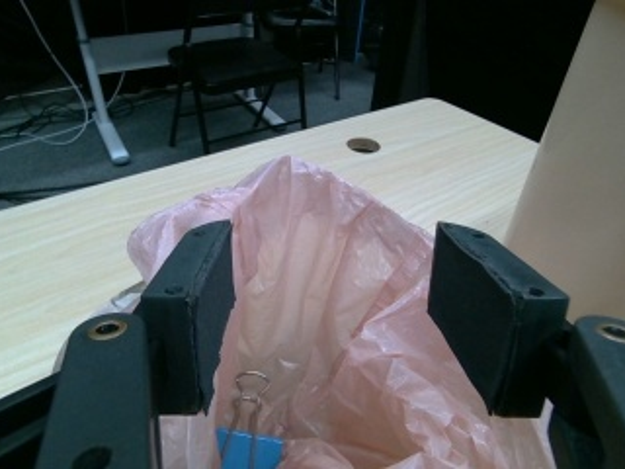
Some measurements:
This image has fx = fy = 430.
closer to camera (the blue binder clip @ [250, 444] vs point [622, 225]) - Point [622, 225].
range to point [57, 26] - 177 cm.
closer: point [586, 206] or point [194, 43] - Point [586, 206].
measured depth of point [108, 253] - 42 cm.
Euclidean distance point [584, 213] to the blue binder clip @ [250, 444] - 22 cm.
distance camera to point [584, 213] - 19 cm.
